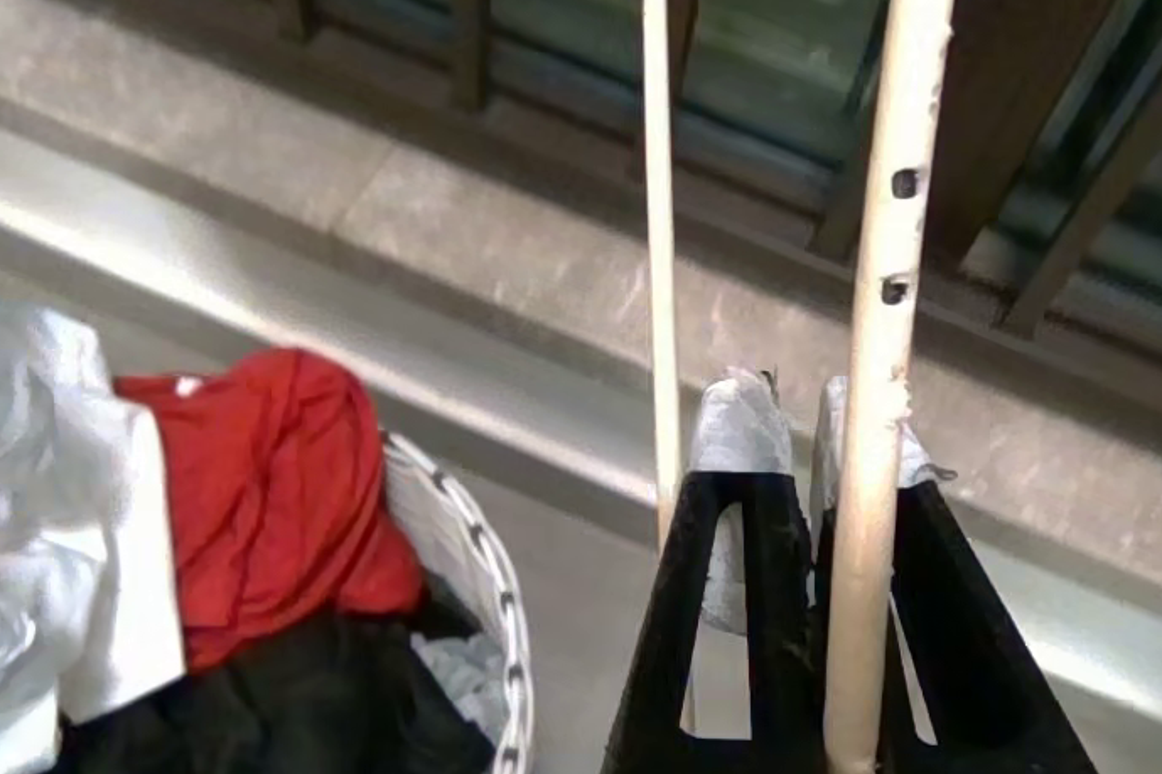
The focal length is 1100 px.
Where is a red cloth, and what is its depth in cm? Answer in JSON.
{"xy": [292, 547], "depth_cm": 52.4}
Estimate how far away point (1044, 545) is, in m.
0.693
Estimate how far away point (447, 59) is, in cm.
73.2
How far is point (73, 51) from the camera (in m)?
0.763
